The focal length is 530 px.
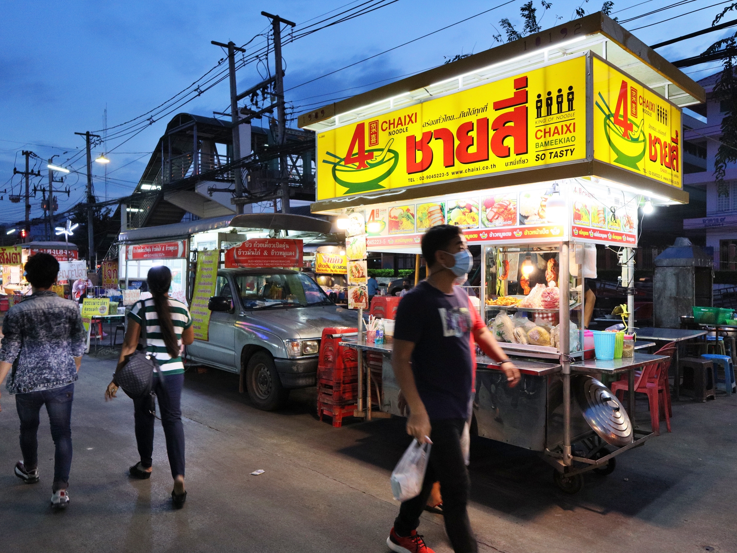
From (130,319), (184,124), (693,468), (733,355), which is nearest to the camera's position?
(130,319)

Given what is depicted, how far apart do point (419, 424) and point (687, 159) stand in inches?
1417

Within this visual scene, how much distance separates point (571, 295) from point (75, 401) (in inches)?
266

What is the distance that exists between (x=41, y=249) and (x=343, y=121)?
62.3 ft

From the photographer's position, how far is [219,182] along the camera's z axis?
26.3m

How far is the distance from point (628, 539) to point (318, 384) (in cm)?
380

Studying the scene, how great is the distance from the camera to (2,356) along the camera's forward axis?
13.0ft

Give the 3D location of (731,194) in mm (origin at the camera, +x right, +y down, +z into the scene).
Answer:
(18411, -4152, 27535)

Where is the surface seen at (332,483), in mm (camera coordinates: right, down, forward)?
(-319, 1814, 4649)

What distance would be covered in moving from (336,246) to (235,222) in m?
2.89

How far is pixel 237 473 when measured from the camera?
4825mm

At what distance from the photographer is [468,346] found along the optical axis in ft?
9.98

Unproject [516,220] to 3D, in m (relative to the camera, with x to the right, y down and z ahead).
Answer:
(1.46, -0.55, 5.28)

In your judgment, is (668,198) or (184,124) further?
(184,124)

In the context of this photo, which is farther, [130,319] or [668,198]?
[668,198]

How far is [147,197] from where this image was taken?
2345 cm

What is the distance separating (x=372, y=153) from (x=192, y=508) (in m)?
4.13

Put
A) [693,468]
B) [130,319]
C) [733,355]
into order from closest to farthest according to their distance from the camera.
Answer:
[130,319], [693,468], [733,355]

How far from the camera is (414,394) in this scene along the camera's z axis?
2845 millimetres

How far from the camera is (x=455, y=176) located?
5.33 m

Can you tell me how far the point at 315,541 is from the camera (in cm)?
359

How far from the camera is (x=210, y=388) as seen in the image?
8474 millimetres

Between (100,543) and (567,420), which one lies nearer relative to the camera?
(100,543)
